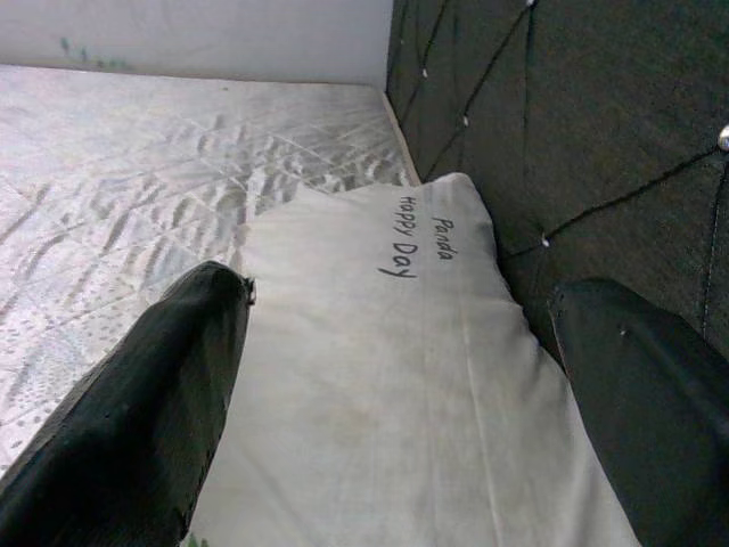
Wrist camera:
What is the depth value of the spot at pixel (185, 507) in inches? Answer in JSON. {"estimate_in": 2.9}
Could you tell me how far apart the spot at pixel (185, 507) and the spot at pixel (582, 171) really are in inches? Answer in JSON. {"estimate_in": 15.1}
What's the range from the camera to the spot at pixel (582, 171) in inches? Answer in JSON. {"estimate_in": 14.8}
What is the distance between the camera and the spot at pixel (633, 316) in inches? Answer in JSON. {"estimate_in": 3.0}
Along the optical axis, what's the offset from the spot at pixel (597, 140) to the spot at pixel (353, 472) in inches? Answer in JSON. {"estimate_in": -3.4}
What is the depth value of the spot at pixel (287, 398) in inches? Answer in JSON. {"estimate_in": 12.4}
